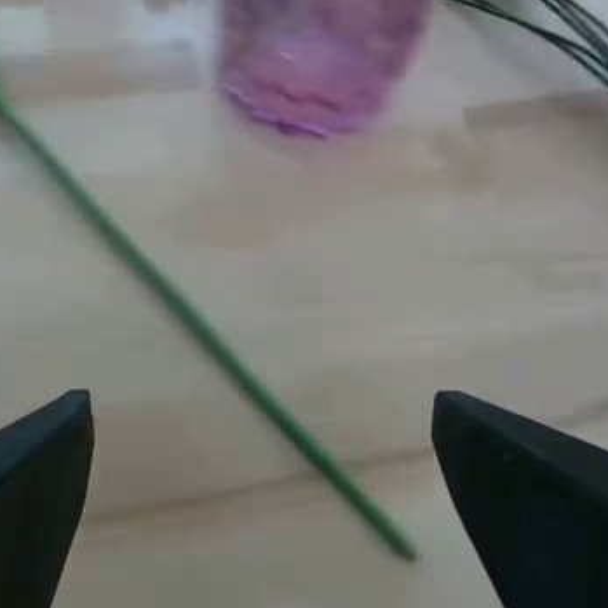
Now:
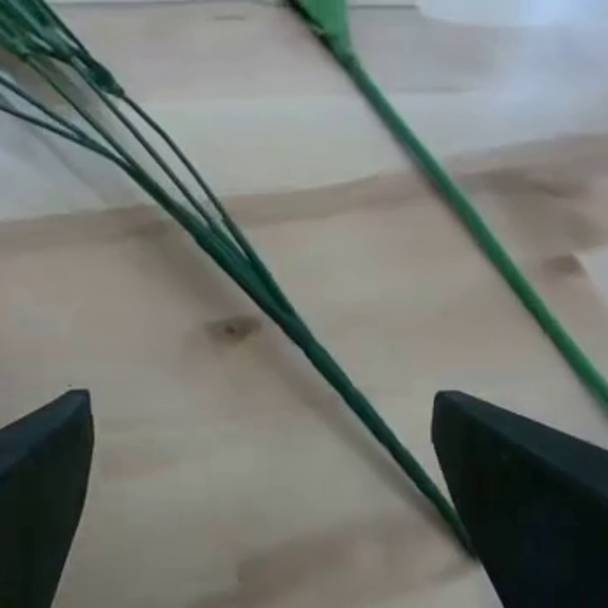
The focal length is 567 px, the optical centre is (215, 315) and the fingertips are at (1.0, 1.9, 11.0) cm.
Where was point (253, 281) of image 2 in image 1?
out of view
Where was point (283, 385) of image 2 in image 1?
out of view
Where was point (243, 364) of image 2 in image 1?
out of view
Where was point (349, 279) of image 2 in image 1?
out of view
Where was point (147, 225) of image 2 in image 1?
[592, 107]
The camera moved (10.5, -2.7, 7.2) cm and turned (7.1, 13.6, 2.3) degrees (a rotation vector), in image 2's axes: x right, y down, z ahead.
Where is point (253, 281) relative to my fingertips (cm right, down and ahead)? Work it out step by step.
In image 1: out of view, so can't triangulate
Estimated depth ≈ 17.3 cm
Right of the camera = (x - centre x) × depth / focal length = (253 - 215) × 17.3 / 567 = 1.2 cm
Down from the camera = (y - centre y) × depth / focal length = (281 - 315) × 17.3 / 567 = -1.0 cm
From the fingertips = (right, down, depth) - fingertips = (1.2, -1.0, 17.3) - (1.0, 1.9, 11.0) = (0.2, -2.9, 6.3) cm
Between the fingers? no
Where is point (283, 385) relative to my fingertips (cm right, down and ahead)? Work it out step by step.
In image 1: out of view, so can't triangulate
Estimated depth ≈ 16.4 cm
Right of the camera = (x - centre x) × depth / focal length = (283 - 215) × 16.4 / 567 = 2.0 cm
Down from the camera = (y - centre y) × depth / focal length = (385 - 315) × 16.4 / 567 = 2.0 cm
From the fingertips = (right, down, depth) - fingertips = (2.0, 2.0, 16.4) - (1.0, 1.9, 11.0) = (1.0, 0.1, 5.4) cm
Between the fingers? no
